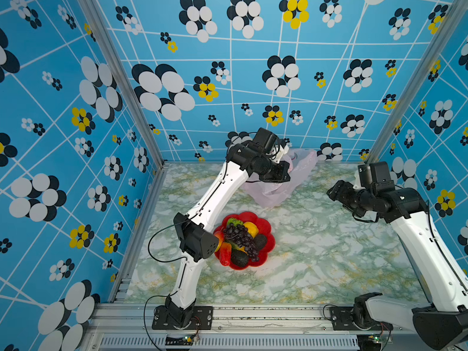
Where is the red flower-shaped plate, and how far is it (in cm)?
(263, 225), 93.3 cm
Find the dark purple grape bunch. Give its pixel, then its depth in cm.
(238, 233), 84.8 cm
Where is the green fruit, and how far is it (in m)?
(235, 221), 0.915 m
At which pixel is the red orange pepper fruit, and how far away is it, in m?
(225, 248), 0.842 m
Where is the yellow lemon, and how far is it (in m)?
(252, 229), 0.898 m
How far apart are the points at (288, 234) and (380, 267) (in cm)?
37.6
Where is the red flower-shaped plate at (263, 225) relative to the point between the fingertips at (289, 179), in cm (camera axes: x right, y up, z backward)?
-8.6, -19.7, -15.3
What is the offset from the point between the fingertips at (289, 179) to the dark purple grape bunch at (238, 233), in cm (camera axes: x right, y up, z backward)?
-18.6, -21.1, -6.8
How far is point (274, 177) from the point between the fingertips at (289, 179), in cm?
10.2
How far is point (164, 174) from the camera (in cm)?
120.0
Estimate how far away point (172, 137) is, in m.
1.146
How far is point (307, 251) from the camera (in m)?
0.908
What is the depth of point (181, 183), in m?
1.142
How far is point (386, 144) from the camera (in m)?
1.110
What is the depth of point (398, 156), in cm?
102.7
